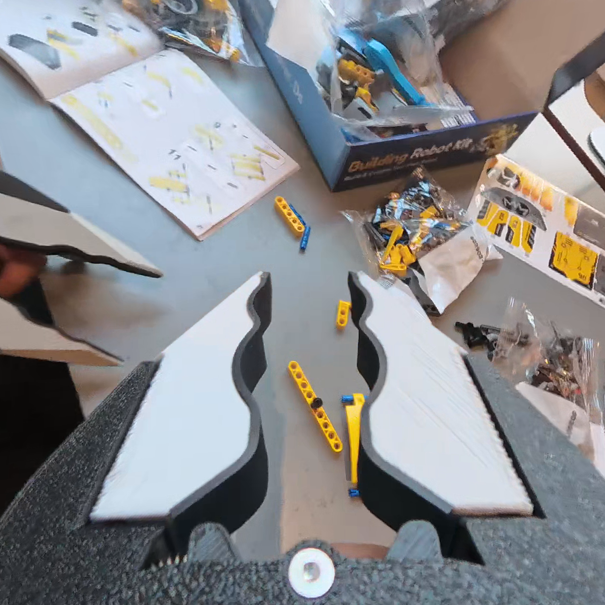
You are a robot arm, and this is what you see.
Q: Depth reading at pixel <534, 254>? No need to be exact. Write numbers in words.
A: Forty centimetres
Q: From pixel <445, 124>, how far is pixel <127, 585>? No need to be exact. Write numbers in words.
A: Forty-eight centimetres
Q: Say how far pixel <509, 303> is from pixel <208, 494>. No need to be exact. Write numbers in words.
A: Thirty-four centimetres
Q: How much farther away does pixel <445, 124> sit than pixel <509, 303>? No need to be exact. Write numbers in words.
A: Ten centimetres
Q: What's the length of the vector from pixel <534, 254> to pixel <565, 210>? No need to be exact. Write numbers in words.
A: Nine centimetres
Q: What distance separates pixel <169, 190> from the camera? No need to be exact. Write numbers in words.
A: Thirty-four centimetres
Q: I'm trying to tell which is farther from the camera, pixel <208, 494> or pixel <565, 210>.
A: Pixel <565, 210>
